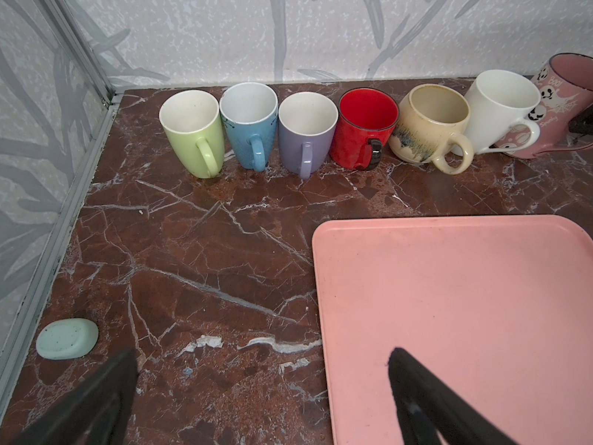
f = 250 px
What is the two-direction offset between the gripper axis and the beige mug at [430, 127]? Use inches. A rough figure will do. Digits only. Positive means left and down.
[-9, -2]
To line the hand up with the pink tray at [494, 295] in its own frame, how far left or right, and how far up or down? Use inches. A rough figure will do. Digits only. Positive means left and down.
[-12, +5]
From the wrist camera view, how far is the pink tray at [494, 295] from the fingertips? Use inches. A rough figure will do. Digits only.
15
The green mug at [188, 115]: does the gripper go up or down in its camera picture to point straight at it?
up
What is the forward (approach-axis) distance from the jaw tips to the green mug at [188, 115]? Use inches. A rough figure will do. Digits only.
14
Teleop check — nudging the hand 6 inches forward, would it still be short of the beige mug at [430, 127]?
yes
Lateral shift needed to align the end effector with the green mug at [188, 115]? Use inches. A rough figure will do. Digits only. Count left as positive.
+5
